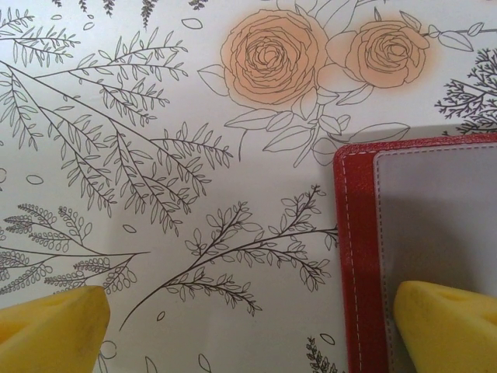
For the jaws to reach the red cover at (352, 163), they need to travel three centimetres right, four centimetres up and two centimetres forward.
